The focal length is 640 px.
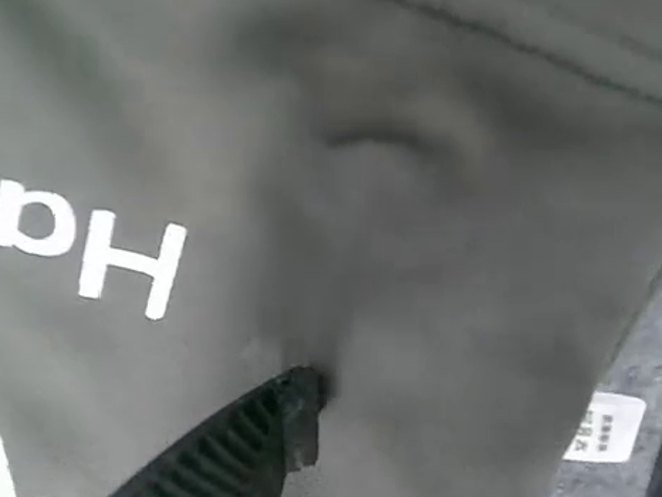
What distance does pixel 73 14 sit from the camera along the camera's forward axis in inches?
4.92

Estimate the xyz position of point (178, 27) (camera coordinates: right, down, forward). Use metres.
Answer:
(-0.028, -0.041, 0.123)

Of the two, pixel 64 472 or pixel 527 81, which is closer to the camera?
pixel 527 81

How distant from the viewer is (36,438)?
0.150 meters

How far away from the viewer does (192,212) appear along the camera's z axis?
0.441 ft

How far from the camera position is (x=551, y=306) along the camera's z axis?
13.5 centimetres

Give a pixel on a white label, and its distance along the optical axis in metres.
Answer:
[601, 428], 0.144 metres

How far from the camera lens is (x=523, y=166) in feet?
0.420

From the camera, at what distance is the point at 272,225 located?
135mm

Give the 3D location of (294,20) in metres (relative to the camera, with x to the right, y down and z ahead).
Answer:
(-0.007, -0.042, 0.122)

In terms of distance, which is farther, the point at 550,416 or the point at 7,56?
the point at 550,416

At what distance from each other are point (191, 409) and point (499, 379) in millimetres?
71

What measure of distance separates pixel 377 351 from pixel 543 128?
0.059 m

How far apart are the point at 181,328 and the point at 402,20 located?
0.079m

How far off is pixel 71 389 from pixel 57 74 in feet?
0.226

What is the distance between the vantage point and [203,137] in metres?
0.129

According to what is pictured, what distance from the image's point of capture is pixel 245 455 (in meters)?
0.105
